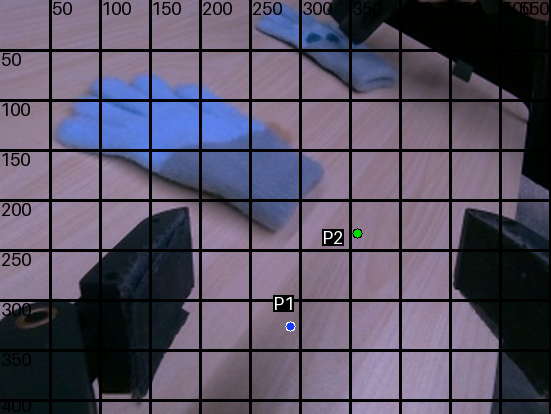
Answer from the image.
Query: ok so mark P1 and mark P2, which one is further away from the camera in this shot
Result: mark P2
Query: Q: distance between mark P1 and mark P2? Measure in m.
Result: 0.070
